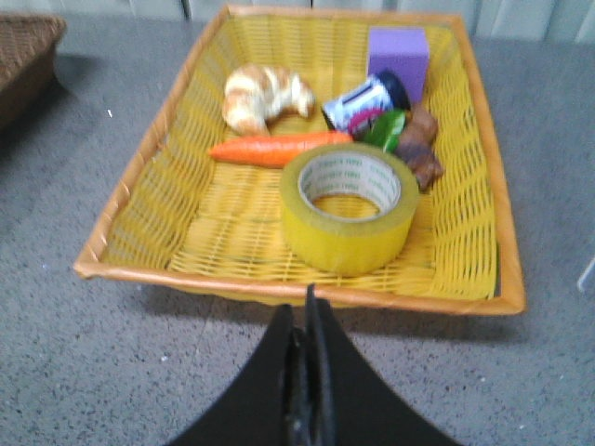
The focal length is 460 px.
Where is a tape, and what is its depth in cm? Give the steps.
Position in the image: (341, 245)
Edge pixels: (282, 209), (415, 209)
Span in the image = 415 − 282 = 133 px
Actual span ≈ 10.0 cm
Distance = focal length × actual span / span in the image = 460 × 10.0 / 133 = 34.6 cm
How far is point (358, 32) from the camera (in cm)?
54.2
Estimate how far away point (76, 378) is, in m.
0.32
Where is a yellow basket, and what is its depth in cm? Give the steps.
Position in the image: (189, 222)
Edge pixels: (138, 148), (502, 166)
Span in the image = √((502 − 138)² + (166 − 148)²) = 364 px
Actual span ≈ 29.4 cm
Distance = focal length × actual span / span in the image = 460 × 29.4 / 364 = 37.2 cm
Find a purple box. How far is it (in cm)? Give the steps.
Position in the image: (400, 50)
Edge pixels: (368, 63), (428, 65)
Span in the image = √((428 − 368)² + (65 − 63)²) = 60 px
Actual span ≈ 6.0 cm
Distance = focal length × actual span / span in the image = 460 × 6.0 / 60 = 46.0 cm
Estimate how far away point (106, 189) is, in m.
0.45
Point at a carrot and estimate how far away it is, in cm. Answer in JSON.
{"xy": [258, 150], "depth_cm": 43.4}
